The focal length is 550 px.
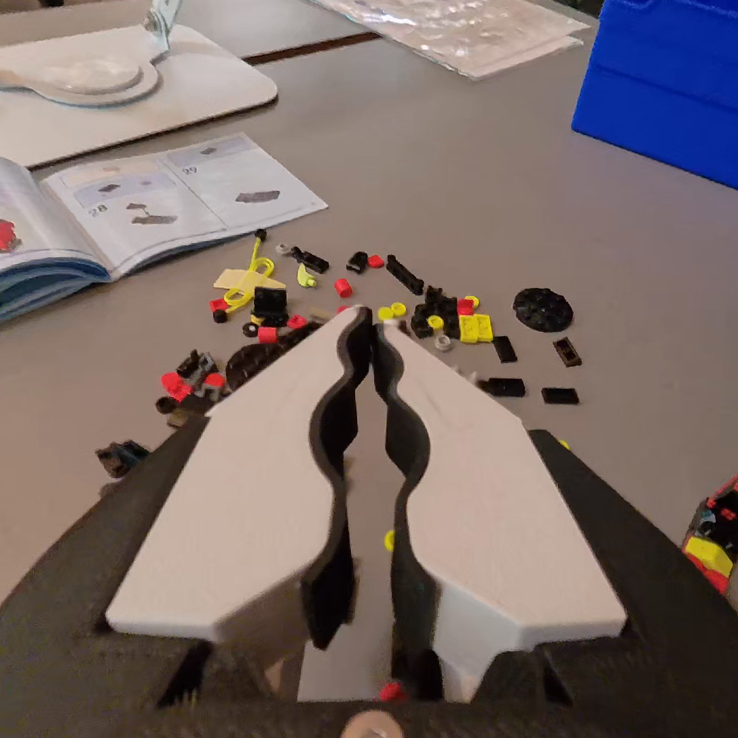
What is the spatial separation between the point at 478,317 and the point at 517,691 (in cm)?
23.4

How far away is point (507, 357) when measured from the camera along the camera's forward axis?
0.870 ft

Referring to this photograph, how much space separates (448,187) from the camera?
14.42 inches

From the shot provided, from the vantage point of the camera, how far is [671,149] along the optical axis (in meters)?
0.404

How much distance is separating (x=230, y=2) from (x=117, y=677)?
0.634 m

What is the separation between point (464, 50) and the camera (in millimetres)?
518

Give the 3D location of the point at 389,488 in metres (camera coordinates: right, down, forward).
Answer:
(0.009, 0.047, 0.217)

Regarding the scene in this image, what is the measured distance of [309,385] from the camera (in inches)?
4.14

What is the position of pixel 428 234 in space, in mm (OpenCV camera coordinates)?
(37, -81, 329)

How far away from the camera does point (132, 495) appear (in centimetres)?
8.2

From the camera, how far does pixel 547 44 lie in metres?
0.553

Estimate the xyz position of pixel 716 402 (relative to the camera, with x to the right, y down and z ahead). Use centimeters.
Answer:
(17.1, 1.6, 26.2)

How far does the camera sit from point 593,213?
0.360 meters

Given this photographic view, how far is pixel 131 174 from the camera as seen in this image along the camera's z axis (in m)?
0.333
